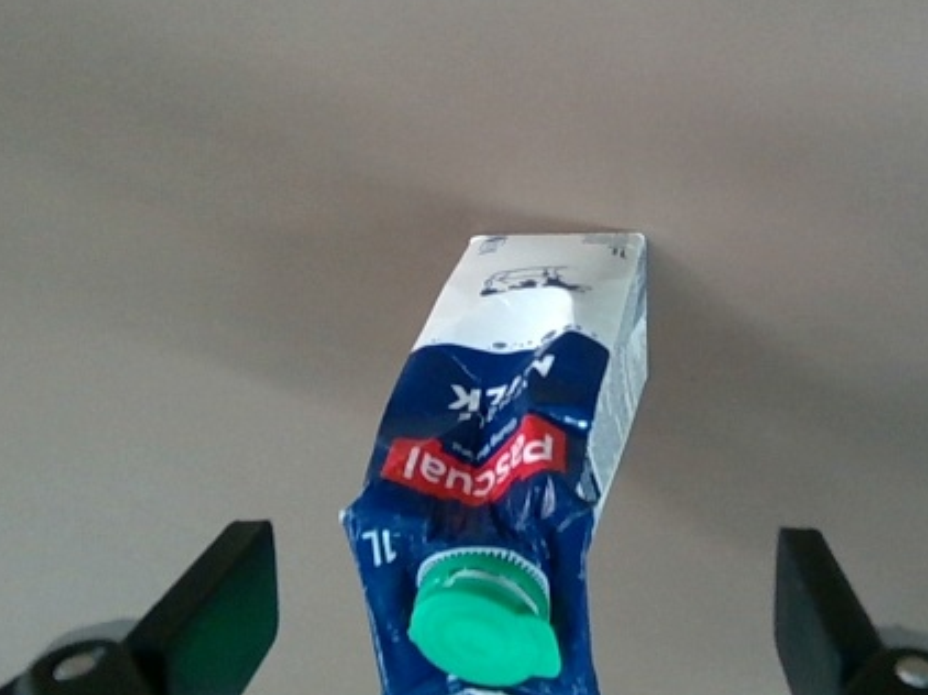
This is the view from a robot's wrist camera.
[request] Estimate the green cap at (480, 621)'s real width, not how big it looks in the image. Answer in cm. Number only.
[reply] 3.0
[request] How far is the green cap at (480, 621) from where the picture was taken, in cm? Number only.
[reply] 18.4
